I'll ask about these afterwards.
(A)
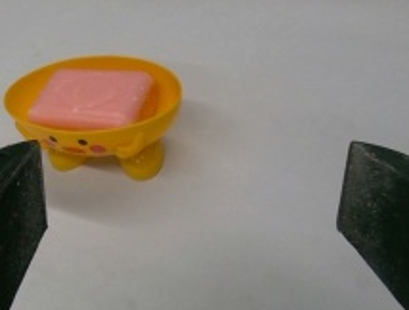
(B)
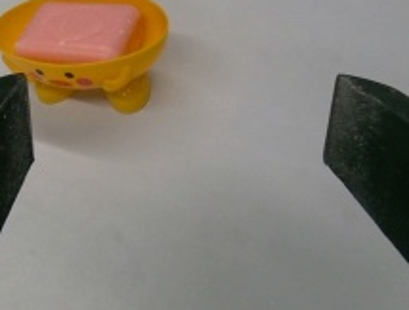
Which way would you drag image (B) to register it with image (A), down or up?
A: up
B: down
B
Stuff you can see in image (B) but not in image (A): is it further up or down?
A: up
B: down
B
